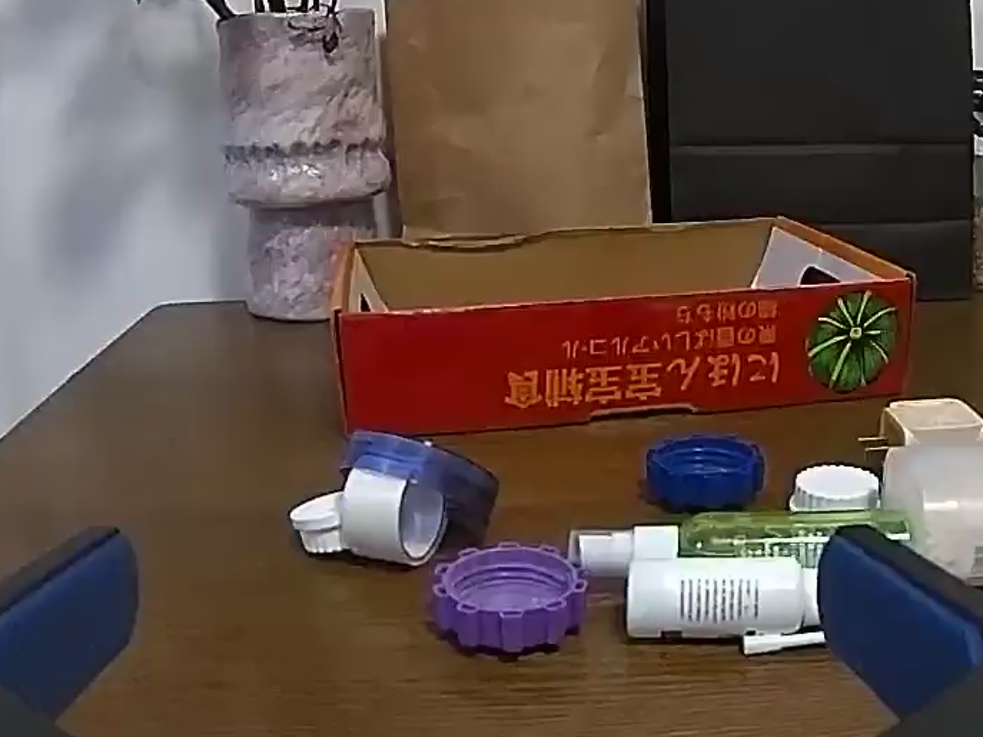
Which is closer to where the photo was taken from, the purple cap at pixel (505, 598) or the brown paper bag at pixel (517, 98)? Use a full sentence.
Depth-wise, of the purple cap at pixel (505, 598) and the brown paper bag at pixel (517, 98), the nearer is the purple cap.
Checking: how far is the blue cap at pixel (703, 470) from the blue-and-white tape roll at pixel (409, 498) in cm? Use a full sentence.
From the blue cap at pixel (703, 470) to the blue-and-white tape roll it is 13.7 centimeters.
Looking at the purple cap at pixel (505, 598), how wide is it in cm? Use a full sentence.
Width-wise, the purple cap at pixel (505, 598) comes in at 5.4 centimeters.
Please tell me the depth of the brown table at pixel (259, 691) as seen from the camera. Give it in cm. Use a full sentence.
In camera coordinates, the brown table has a depth of 33.3 centimeters.
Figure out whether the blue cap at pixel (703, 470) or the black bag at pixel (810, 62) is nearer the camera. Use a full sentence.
When the black bag at pixel (810, 62) and the blue cap at pixel (703, 470) are compared by distance to the camera, the closer is the blue cap.
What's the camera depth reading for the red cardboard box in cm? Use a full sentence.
The distance between the lens and the red cardboard box is 56.9 centimeters.
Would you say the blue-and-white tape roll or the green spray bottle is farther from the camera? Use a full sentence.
Of the blue-and-white tape roll and the green spray bottle, the one with the larger depth is the blue-and-white tape roll.
